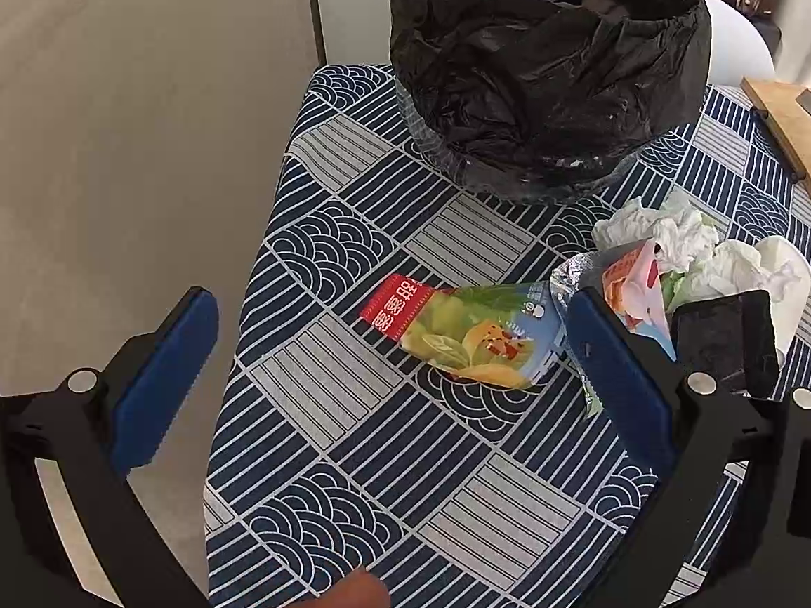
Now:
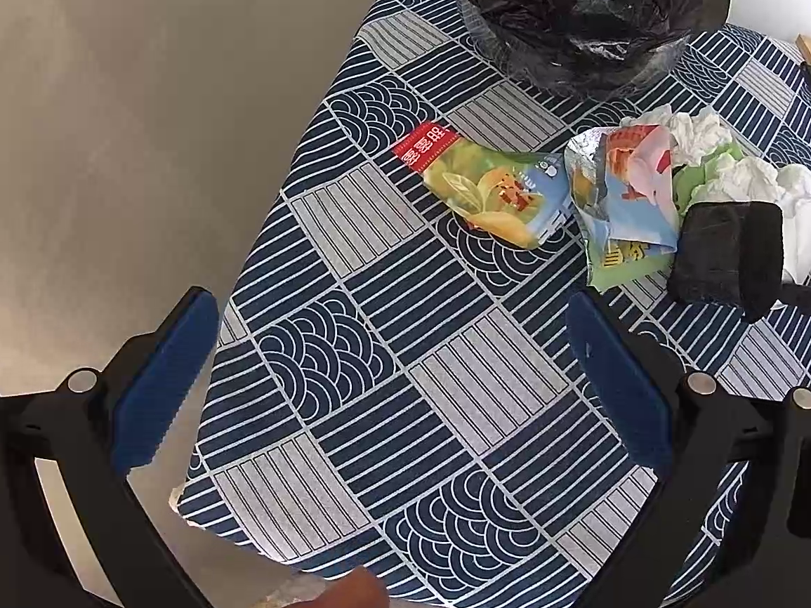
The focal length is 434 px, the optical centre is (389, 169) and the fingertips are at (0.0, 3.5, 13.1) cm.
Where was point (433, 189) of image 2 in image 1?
[413, 351]
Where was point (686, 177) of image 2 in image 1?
[673, 282]
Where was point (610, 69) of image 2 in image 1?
[585, 179]
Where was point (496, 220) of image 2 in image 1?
[485, 370]
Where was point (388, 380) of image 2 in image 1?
[398, 543]
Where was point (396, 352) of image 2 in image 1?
[400, 517]
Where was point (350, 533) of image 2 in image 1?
out of view
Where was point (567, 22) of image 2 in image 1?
[541, 141]
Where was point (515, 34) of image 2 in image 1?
[482, 158]
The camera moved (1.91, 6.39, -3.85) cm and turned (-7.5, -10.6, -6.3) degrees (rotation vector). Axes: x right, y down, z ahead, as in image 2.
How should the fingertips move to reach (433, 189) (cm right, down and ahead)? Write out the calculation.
Match in image 1: (413, 351)
Lens distortion: too large to triangulate
Depth ~ 27.6 cm
Right of the camera = (x - centre x) * depth / focal length = (433 - 389) * 27.6 / 434 = 2.8 cm
Down from the camera = (y - centre y) * depth / focal length = (189 - 169) * 27.6 / 434 = 1.3 cm
From the fingertips = (right, down, depth) - fingertips = (2.8, 1.3, 27.6) - (0.0, 3.5, 13.1) = (2.8, -2.2, 14.5) cm
Would the fingertips close on that exact spot? no
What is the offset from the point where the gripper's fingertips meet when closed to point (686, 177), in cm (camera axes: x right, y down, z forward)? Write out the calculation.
Match in image 1: (673, 282)
Lens distortion: too large to triangulate
Depth ~ 24.9 cm
Right of the camera ~ 20.5 cm
Down from the camera ~ 0.5 cm
From the fingertips = (right, down, depth) - fingertips = (20.5, 0.5, 24.9) - (0.0, 3.5, 13.1) = (20.5, -3.0, 11.8) cm
Would the fingertips close on that exact spot? no
